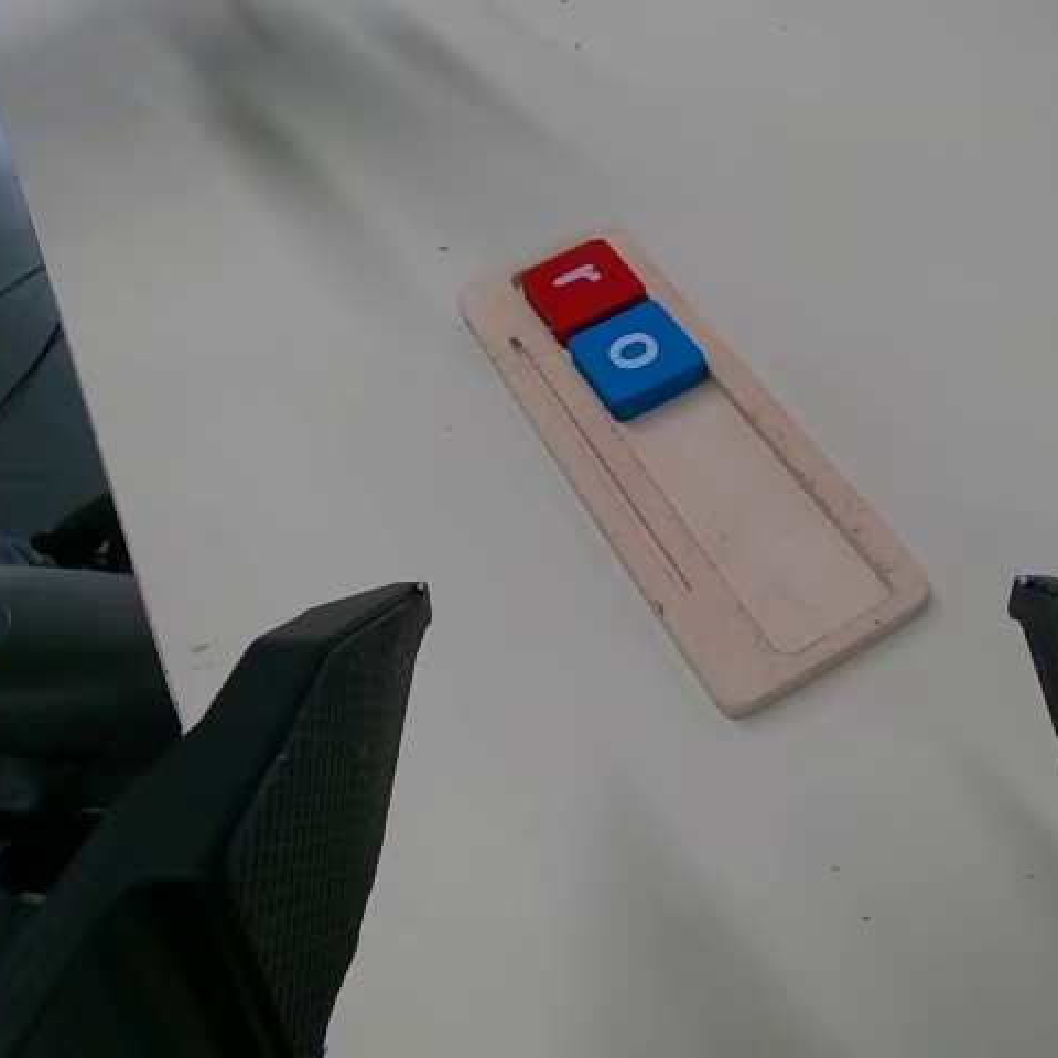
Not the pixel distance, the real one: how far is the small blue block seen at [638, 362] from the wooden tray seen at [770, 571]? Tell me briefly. Best guess: 0.07 m.
